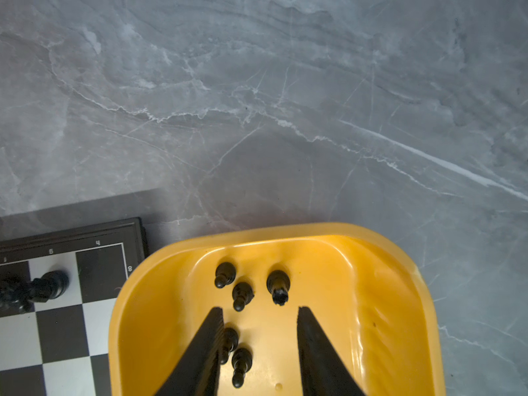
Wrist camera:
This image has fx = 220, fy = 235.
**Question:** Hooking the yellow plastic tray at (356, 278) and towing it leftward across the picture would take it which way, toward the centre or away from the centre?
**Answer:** Toward the centre.

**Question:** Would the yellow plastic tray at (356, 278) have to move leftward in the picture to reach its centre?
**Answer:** Yes.

